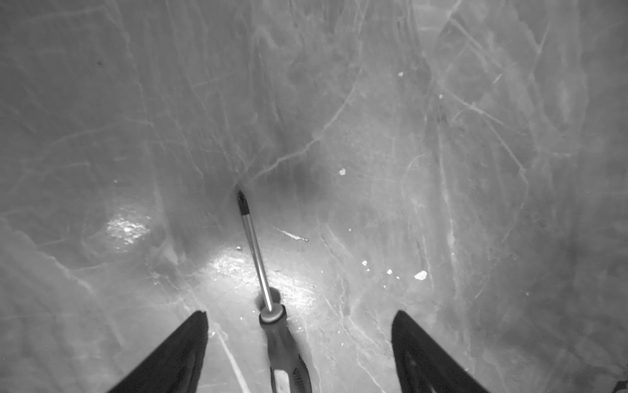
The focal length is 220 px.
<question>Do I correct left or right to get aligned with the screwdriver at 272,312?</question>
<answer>left</answer>
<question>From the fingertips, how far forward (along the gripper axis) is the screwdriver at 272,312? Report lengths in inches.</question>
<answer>approx. 1.3 in</answer>
